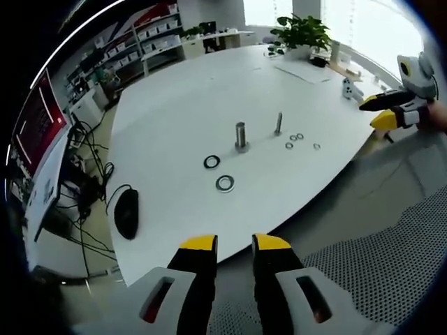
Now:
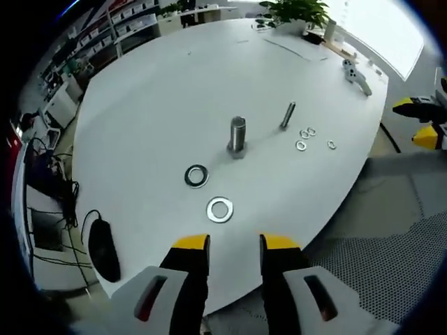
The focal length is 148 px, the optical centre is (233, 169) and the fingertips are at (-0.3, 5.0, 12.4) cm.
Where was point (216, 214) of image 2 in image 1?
[223, 187]
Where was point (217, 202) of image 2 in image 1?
[224, 179]
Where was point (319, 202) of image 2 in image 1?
[302, 185]
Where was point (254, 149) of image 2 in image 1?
[255, 147]
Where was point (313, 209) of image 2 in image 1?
[297, 189]
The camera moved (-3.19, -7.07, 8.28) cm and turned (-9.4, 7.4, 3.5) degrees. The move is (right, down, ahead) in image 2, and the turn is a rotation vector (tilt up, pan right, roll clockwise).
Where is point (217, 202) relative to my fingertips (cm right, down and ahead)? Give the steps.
In image 1: (224, 179)
Lens distortion: small
Without the rotation = (224, 179) rotated by (9.4, -7.4, -3.5) degrees = (204, 156)
Parallax in y = 156 - 202 = -46 px
Pixels from centre = 156 - 169 = -13 px
Depth = (focal length · move down - pixels from centre · move ahead) / parallax = (148 · (-7.07) - (-13) · 8.28) / (-46) = (-1046.36 - (-107.64)) / (-46) = -938.72 / (-46) = 20.4 cm
Right of the camera = (x - centre x) · depth / focal length = (217 - 233) · 20.4 / 148 = -2.2 cm
Down from the camera = (y - centre y) · depth / focal length = (202 - 169) · 20.4 / 148 = 4.5 cm
Offset = (right, down, depth) - fingertips = (-2.2, 4.5, 20.4) - (-0.3, 5.0, 12.4) = (-1.9, -0.5, 8.0) cm
Between the fingers? no
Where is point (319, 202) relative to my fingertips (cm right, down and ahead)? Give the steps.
In image 1: (302, 185)
Lens distortion: too large to triangulate
Depth ≈ 19.5 cm
Right of the camera ≈ 13.2 cm
Down from the camera ≈ 5.0 cm
Offset = (right, down, depth) - fingertips = (13.2, 5.0, 19.5) - (-0.3, 5.0, 12.4) = (13.5, 0.0, 7.1) cm
Between the fingers? no
